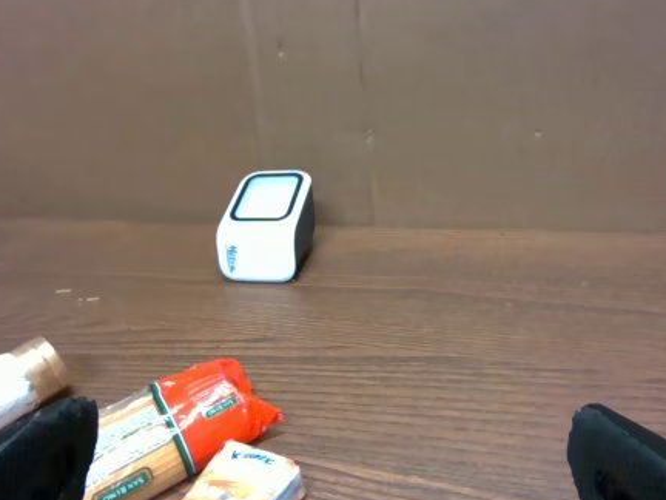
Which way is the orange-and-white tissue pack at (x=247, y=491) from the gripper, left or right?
left

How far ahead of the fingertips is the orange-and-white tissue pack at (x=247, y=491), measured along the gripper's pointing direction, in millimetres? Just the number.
118

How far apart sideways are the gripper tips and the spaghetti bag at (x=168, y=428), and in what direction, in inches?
4.1 to the left

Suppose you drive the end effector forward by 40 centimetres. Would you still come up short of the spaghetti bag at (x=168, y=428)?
No

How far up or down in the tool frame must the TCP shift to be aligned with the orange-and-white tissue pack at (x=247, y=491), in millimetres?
164 down

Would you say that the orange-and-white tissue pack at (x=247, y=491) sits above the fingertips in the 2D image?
No

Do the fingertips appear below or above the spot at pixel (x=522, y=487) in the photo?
Above

